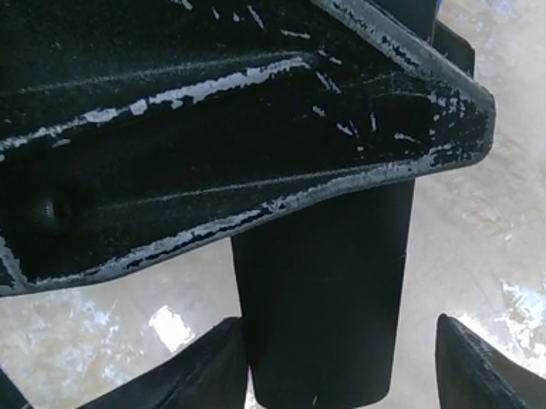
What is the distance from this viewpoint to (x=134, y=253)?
0.09 m

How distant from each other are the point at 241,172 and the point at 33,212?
0.102ft

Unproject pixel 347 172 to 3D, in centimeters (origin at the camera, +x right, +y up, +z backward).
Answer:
(1.3, 0.5, -9.4)

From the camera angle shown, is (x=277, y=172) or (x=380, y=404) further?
(x=380, y=404)

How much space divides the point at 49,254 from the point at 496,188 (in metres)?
0.31

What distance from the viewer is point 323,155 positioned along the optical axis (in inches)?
3.65

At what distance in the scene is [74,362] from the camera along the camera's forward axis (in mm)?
379

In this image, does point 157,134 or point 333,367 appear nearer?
point 157,134

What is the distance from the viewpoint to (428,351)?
0.33m

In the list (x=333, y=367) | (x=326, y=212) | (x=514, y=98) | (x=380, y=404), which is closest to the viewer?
(x=326, y=212)

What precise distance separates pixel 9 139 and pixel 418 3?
64mm

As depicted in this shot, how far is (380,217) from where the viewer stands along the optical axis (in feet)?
0.38

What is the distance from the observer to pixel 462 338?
115 mm

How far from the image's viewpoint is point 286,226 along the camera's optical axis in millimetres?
115

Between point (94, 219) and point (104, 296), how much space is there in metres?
0.31

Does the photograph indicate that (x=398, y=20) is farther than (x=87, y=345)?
No

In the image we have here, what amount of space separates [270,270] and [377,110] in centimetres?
4.7

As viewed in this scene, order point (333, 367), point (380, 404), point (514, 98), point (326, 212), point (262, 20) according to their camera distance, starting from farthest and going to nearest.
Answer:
1. point (514, 98)
2. point (380, 404)
3. point (333, 367)
4. point (326, 212)
5. point (262, 20)

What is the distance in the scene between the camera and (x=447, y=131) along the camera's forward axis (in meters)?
0.09

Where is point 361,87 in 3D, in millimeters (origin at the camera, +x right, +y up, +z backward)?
(14, 18, -87)

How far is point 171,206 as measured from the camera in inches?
3.66

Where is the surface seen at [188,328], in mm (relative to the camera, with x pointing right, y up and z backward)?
(-54, -81, -367)
